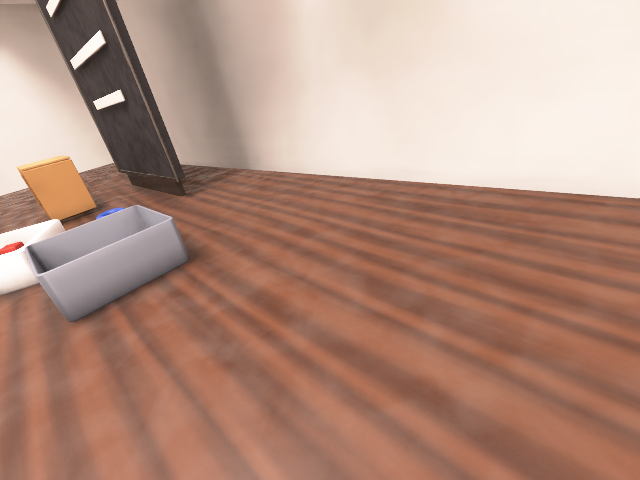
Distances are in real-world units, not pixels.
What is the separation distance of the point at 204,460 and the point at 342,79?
28.20 inches

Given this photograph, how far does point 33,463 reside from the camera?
0.227m

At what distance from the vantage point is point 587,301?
0.259 meters

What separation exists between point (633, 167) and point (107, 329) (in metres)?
0.711

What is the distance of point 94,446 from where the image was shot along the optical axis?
9.04 inches

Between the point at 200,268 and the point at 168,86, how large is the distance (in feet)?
3.720

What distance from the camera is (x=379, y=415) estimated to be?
20.9 cm

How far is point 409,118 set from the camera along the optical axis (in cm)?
64.2

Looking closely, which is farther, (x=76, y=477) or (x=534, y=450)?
(x=76, y=477)

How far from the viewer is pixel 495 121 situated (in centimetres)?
54.0

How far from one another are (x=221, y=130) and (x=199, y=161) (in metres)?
0.293

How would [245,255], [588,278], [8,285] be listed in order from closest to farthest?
1. [588,278]
2. [245,255]
3. [8,285]

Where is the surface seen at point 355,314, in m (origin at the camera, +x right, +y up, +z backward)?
(0.033, -0.070, -0.299)

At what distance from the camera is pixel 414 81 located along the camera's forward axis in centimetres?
60.2

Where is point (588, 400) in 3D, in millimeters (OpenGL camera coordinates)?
(161, -96, -192)

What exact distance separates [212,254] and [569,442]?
43.1 cm

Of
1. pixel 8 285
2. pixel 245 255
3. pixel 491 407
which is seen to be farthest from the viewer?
pixel 8 285

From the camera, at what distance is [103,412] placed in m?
0.255

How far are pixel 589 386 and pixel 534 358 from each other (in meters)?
0.031

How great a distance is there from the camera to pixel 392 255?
377 millimetres

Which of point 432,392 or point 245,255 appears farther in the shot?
point 245,255

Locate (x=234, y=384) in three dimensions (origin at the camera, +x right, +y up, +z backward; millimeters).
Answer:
(-68, -115, -254)
